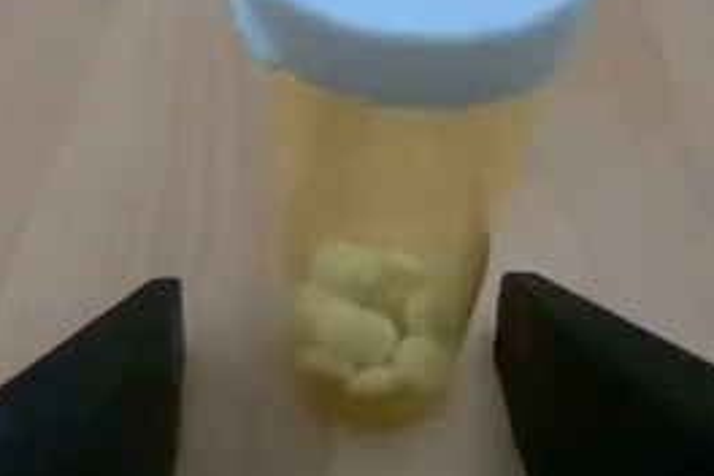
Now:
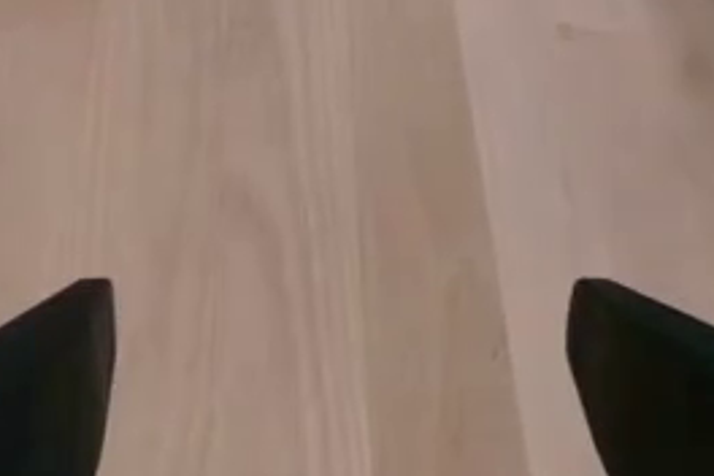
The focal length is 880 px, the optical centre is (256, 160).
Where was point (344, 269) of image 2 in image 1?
out of view
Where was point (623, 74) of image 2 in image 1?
out of view
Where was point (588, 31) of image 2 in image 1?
out of view
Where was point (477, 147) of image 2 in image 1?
out of view
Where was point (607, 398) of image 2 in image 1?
on the gripper
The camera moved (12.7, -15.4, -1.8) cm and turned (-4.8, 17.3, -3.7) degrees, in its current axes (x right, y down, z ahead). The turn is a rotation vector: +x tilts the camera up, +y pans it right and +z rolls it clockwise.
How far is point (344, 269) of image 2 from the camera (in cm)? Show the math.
Match in image 1: out of view, so can't triangulate
Depth by eye: about 27.6 cm
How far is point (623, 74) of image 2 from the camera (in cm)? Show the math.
Match in image 1: out of view, so can't triangulate
Depth by eye: about 36.3 cm
